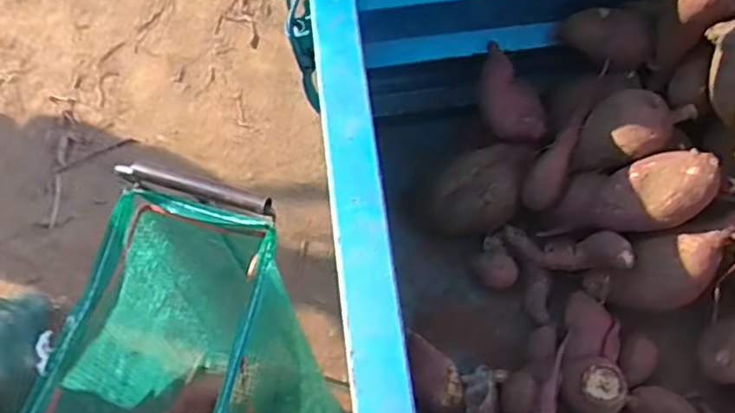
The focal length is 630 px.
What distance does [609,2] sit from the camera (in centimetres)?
67.7

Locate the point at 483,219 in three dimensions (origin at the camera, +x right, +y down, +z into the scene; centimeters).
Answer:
(13.1, 1.5, 69.8)

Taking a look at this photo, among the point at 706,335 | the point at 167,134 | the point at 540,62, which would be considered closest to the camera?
the point at 706,335

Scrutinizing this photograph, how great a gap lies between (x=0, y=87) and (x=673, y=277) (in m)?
1.648

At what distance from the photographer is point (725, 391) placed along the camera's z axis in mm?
601

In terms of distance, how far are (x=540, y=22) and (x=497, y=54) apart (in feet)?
0.195

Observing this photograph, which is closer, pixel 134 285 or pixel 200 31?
pixel 134 285

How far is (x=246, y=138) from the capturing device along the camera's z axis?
5.009 feet

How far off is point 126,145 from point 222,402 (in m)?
1.112

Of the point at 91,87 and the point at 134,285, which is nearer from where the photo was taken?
the point at 134,285

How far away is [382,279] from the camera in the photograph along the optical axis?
41.2 cm

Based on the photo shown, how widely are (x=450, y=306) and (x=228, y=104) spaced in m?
1.039

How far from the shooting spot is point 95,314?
2.171 ft

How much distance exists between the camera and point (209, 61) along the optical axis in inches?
65.40

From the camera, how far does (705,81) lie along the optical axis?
0.647m

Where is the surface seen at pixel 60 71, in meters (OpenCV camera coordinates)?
(-0.773, -0.340, 1.666)

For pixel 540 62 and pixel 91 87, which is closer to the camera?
pixel 540 62

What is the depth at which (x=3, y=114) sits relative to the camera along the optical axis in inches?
63.07

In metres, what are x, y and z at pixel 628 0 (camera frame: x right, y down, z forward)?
(0.283, -0.223, 0.668)

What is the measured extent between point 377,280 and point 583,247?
32.7 cm

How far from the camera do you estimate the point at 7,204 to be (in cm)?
148.1

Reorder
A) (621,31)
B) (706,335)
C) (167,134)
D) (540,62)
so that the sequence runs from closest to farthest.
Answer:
(706,335) < (621,31) < (540,62) < (167,134)

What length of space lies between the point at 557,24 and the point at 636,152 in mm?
185
